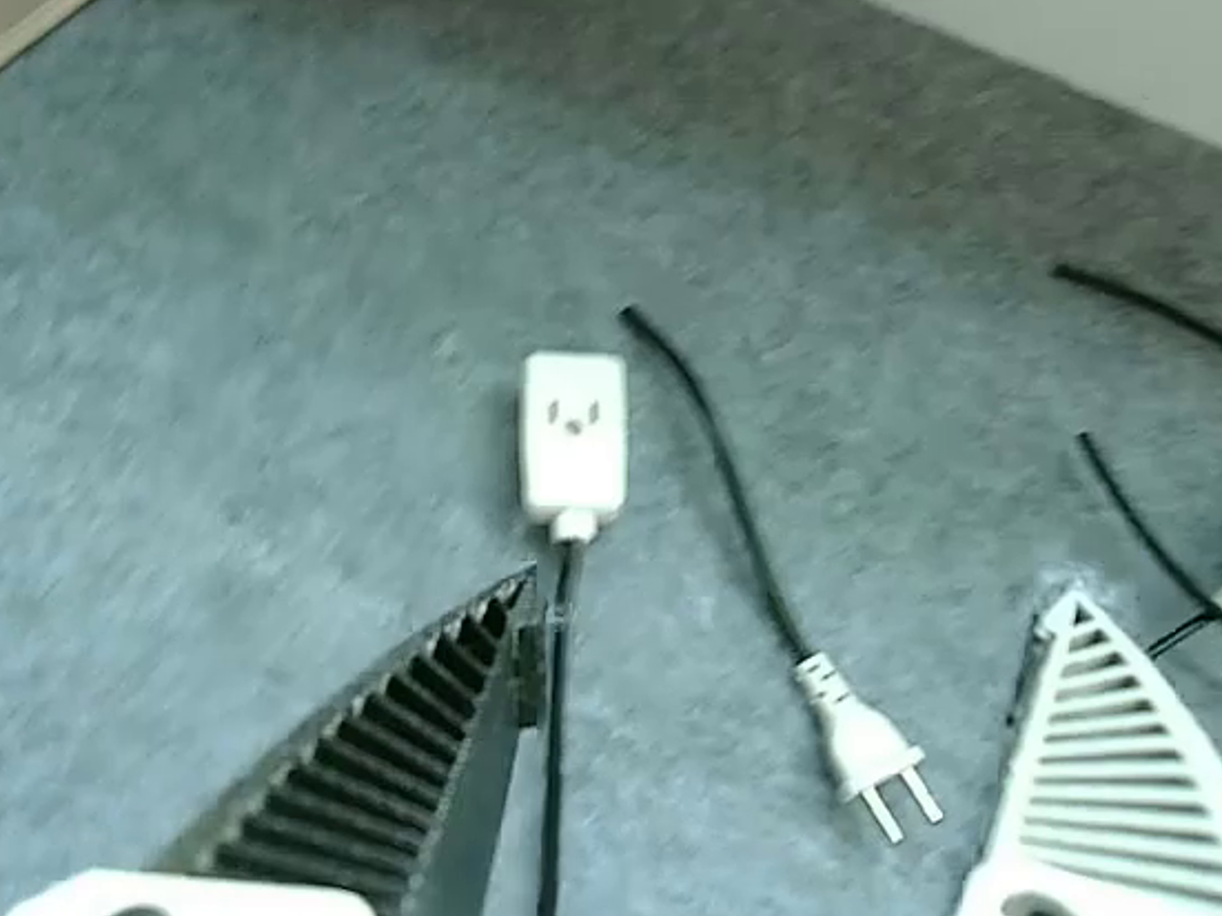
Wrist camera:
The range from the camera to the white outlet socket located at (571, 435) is 28.5 centimeters.
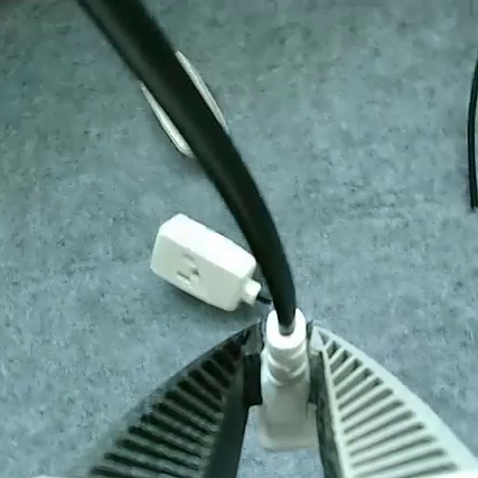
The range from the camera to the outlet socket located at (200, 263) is 24.9 centimeters.
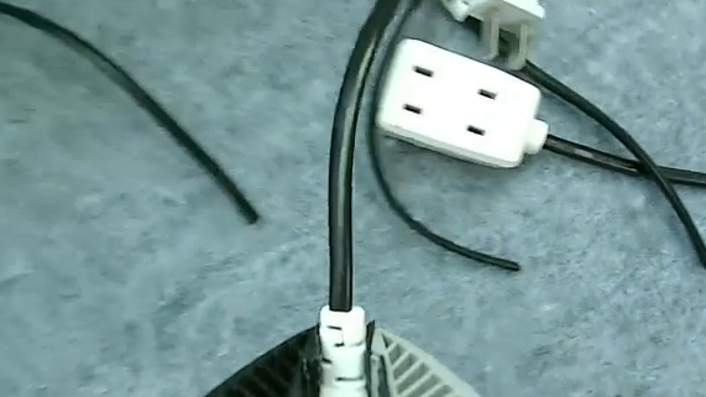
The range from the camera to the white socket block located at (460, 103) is 18.2 centimeters.
